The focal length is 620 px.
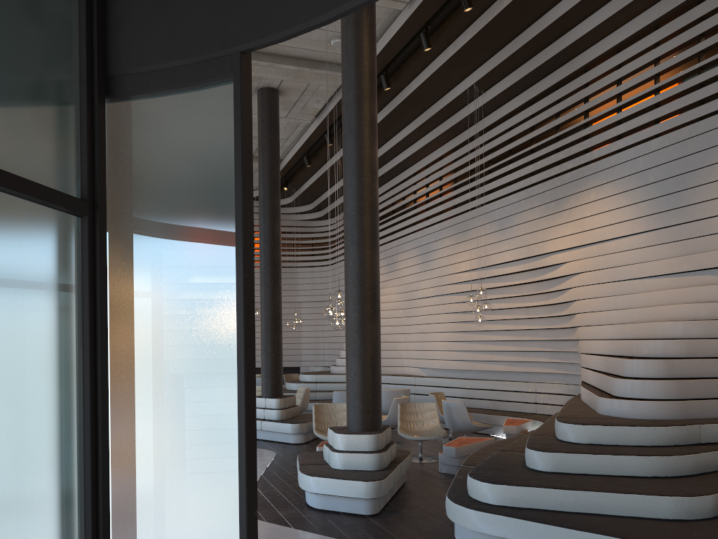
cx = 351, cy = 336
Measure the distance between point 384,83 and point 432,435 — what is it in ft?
18.7

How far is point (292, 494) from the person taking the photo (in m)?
6.70

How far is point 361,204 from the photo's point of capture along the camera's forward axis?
6.38 meters

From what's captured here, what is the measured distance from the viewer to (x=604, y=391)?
6543 mm

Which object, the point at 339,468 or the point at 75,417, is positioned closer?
the point at 75,417

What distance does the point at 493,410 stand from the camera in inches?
438

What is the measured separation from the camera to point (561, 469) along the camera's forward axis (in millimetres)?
4955

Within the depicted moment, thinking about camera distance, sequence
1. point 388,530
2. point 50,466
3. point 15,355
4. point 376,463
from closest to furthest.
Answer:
point 15,355 → point 50,466 → point 388,530 → point 376,463

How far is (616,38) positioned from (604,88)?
2.08 ft

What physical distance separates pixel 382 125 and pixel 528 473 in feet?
28.2

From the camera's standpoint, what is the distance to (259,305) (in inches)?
739

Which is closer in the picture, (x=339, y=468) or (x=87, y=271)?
(x=87, y=271)

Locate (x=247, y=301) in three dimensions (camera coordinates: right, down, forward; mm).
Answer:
(-290, -98, 1727)

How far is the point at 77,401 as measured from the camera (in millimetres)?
1747

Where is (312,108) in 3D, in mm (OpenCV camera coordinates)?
(-737, -4255, 11547)

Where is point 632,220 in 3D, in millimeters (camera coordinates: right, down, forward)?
(3374, -1397, 7423)

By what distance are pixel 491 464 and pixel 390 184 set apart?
10207 millimetres

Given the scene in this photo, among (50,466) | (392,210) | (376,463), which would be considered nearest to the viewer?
(50,466)

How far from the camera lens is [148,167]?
186 cm

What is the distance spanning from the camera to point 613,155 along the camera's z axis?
25.3 ft

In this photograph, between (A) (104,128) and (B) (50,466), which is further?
(A) (104,128)

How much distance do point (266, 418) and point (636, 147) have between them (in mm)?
6751

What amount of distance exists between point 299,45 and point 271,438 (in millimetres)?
6207
